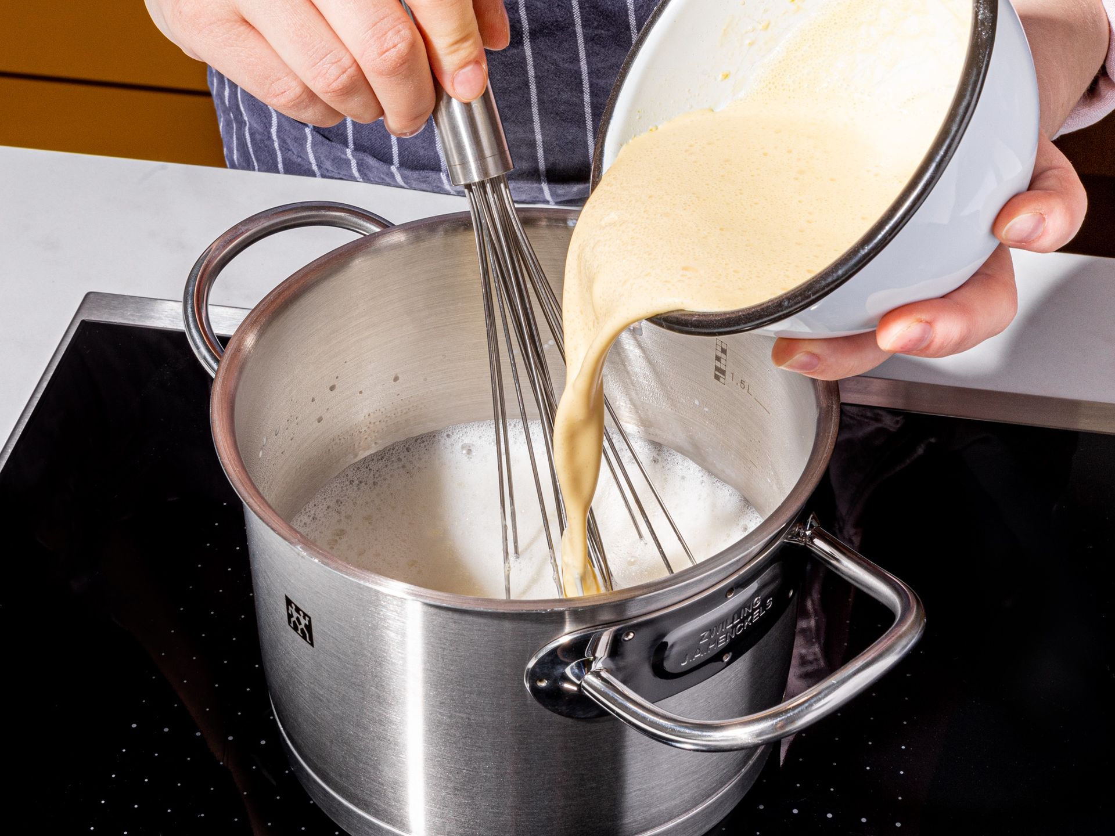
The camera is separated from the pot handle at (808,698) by 46.2 centimetres.
